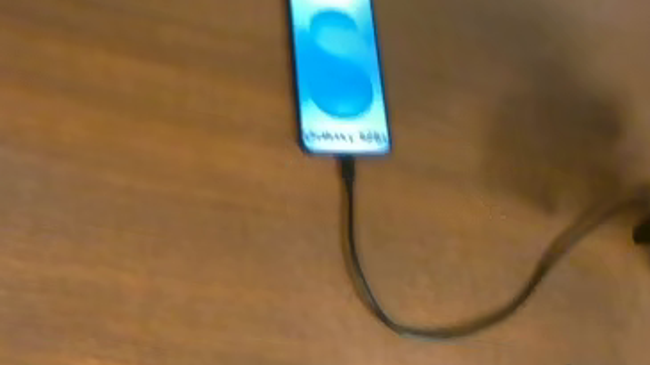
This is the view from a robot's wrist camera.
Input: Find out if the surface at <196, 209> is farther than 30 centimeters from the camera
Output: Yes.
